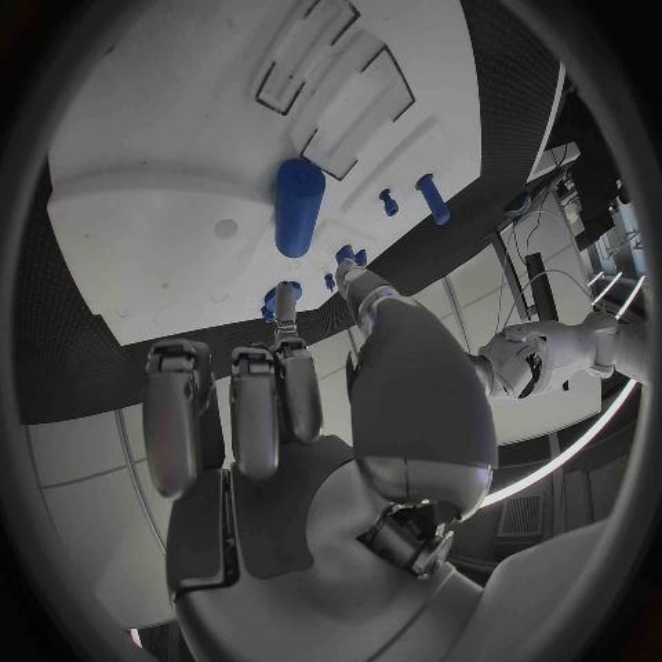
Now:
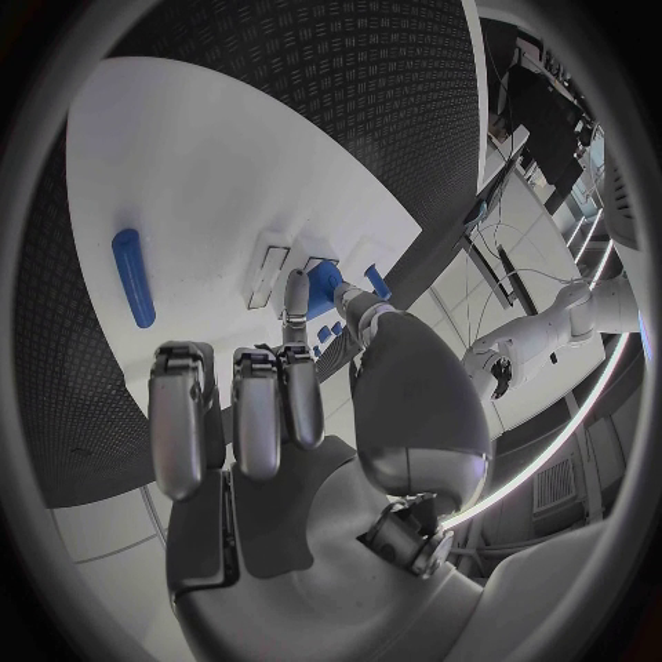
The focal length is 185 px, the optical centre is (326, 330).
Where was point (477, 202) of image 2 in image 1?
[523, 192]
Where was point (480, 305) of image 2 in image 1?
[493, 312]
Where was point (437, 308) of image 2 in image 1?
[449, 301]
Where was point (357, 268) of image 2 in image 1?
[412, 168]
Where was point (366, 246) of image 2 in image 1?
[430, 140]
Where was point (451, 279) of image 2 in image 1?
[469, 276]
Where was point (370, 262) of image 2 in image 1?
[425, 173]
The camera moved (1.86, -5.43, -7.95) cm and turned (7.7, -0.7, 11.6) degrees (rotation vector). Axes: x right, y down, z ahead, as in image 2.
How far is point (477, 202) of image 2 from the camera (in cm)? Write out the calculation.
In image 1: (523, 192)
Lens distortion: too large to triangulate
Depth: about 39.8 cm
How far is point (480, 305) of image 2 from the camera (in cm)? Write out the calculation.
In image 1: (493, 312)
Lens distortion: too large to triangulate
Depth: about 99.3 cm
